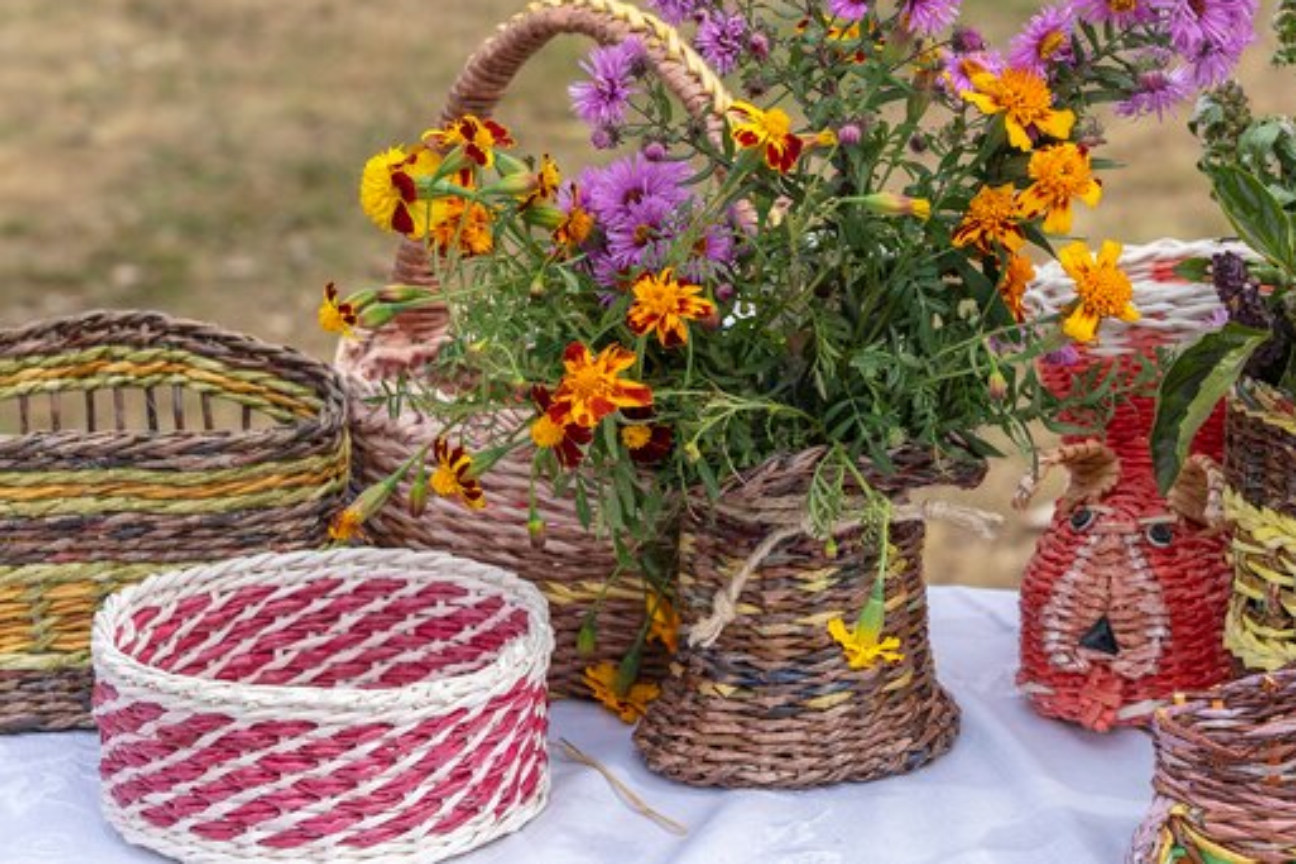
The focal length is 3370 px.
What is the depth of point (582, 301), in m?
1.56
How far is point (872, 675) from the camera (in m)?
1.63
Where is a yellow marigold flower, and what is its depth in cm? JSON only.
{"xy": [1019, 104], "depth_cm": 152.1}
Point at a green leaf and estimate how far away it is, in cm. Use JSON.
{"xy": [1196, 392], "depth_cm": 154.7}
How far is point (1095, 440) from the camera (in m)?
1.68
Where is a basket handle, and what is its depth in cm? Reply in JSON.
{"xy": [519, 54], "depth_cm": 179.4}
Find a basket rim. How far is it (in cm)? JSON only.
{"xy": [304, 696], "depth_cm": 151.9}
